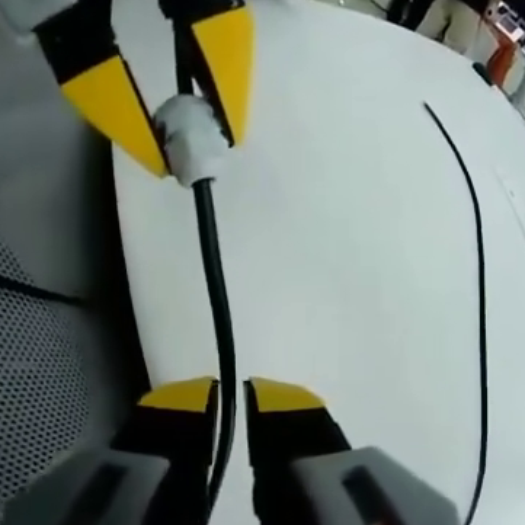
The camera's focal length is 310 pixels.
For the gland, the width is 2.1 centimeters.
